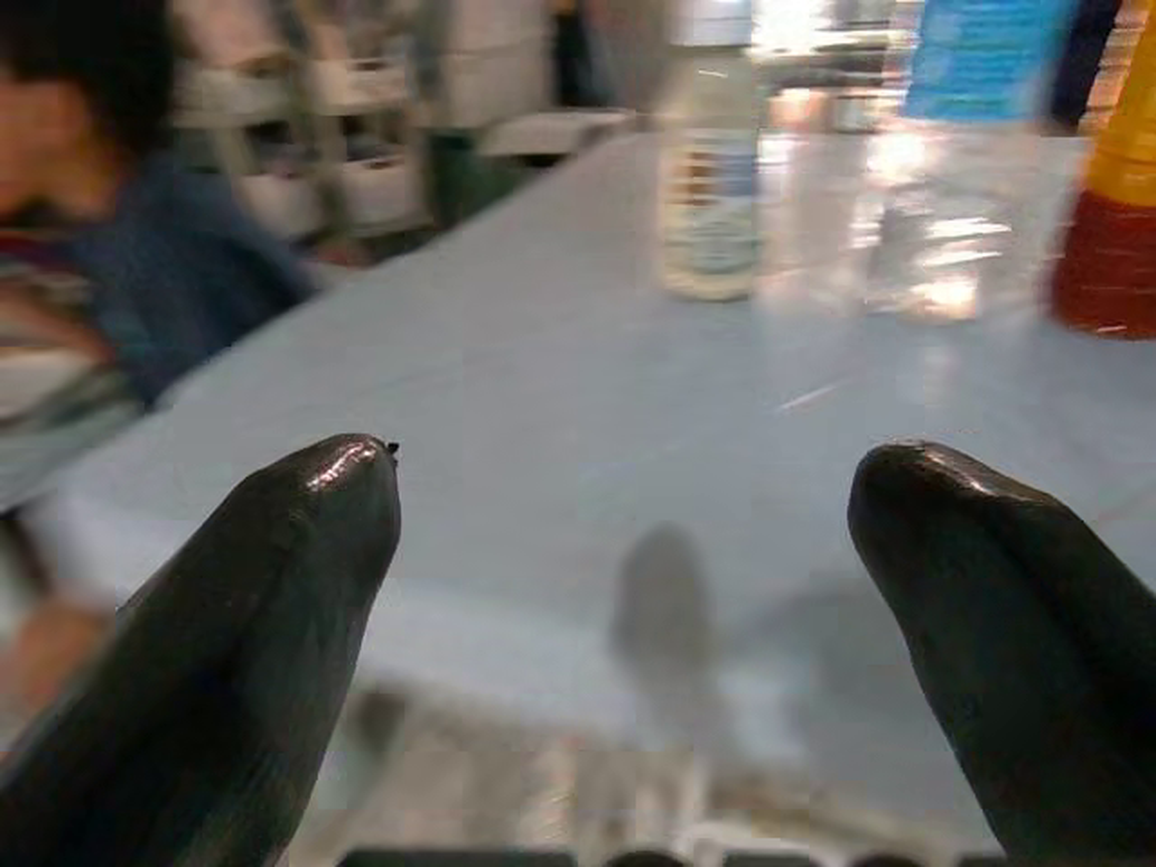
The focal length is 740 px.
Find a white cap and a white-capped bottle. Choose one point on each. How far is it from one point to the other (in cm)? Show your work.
White cap: at (732, 27), depth: about 31.7 cm
White-capped bottle: at (712, 107), depth: about 32.8 cm
Gap across the image: about 3.1 cm
Depth gap = 32.8 - 31.7 = 1.1 cm
Distance = sqrt(gap across the image^2 + depth gap^2) = sqrt(3.1^2 + 1.1^2) = 3.3 cm
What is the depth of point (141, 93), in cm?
79.8
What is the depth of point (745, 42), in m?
0.322
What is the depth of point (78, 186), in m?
0.812
